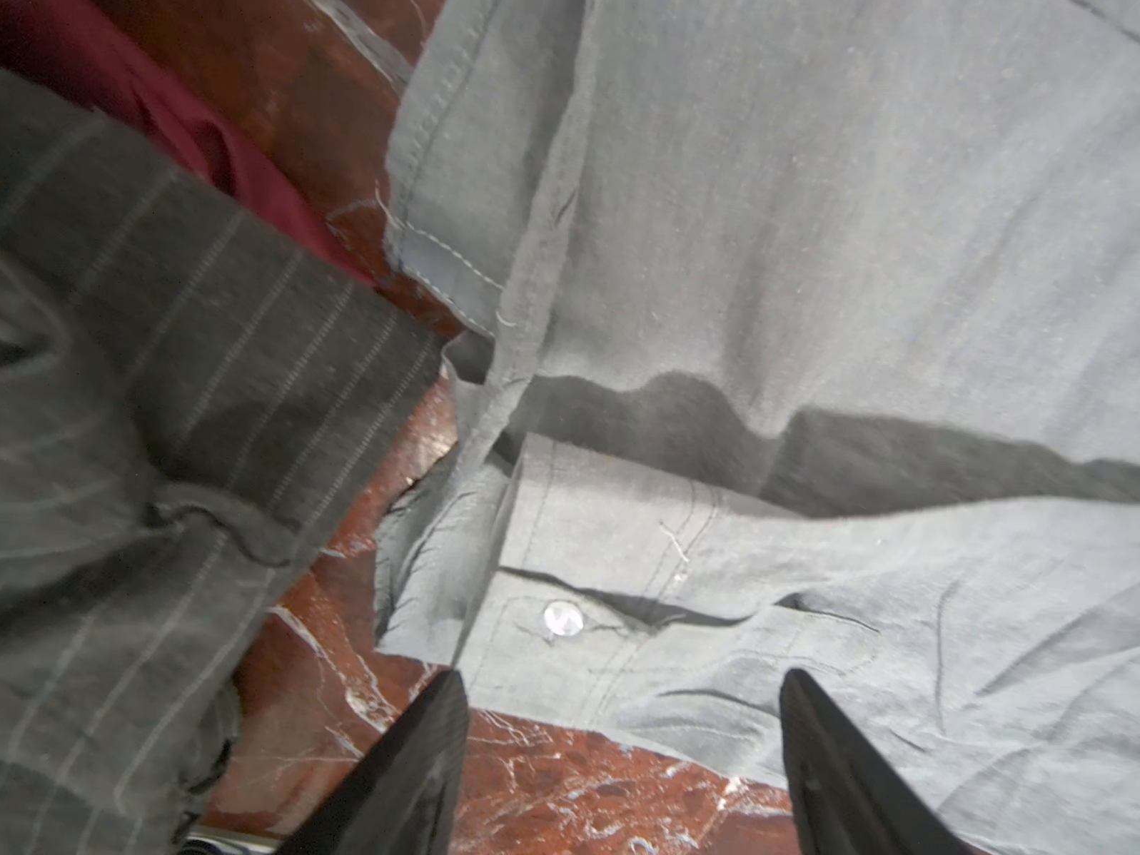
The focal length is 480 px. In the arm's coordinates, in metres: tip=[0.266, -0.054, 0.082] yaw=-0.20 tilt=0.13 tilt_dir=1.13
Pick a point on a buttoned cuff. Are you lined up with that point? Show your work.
Buttoned cuff: at (645, 585)
Spot straight below the gripper: (613, 541)
Error right in the picture ≈ 0.011 m
Error up in the picture ≈ -0.017 m
Picture right, in the arm's axes = (cos(yaw), sin(yaw)) = (cos(-0.20), sin(-0.20)) = (0.980, -0.199)
Picture up, in the arm's axes = (-sin(yaw), cos(yaw)) = (0.199, 0.980)
Move = error right × picture right + error up × picture up = 0.011 × (0.980, -0.199) + (-0.017) × (0.199, 0.980) = (0.007, -0.019) m
New position = tip + move = (0.266, -0.054) + (0.007, -0.019) = (0.273, -0.073) m
Distance to move = √(0.007² + (-0.019)²) = 0.02025 m
Lined up (within 0.02 m)? 0.02025 ≥ 0.02, so no
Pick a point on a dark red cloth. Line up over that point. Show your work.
Dark red cloth: at (185, 125)
Spot straight below the gripper: (613, 541)
Error right in the picture ≈ -0.099 m
Error up in the picture ≈ 0.103 m
Picture right, in the arm's axes = (cos(yaw), sin(yaw)) = (cos(-0.20), sin(-0.20)) = (0.980, -0.199)
Picture up, in the arm's axes = (-sin(yaw), cos(yaw)) = (0.199, 0.980)
Move = error right × picture right + error up × picture up = -0.099 × (0.980, -0.199) + 0.103 × (0.199, 0.980) = (-0.077, 0.121) m
New position = tip + move = (0.266, -0.054) + (-0.077, 0.121) = (0.189, 0.067) m
Distance to move = √((-0.077)² + 0.121²) = 0.143 m
Lined up to begin with (within 0.02 m)? 0.143 ≥ 0.02, so no
